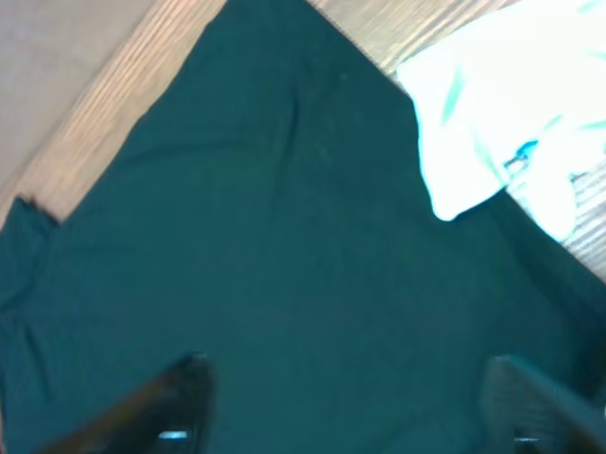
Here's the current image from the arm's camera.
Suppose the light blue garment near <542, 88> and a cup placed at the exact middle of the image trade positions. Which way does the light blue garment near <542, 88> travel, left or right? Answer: left
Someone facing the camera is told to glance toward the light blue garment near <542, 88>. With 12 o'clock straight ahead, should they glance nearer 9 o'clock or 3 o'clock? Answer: 9 o'clock
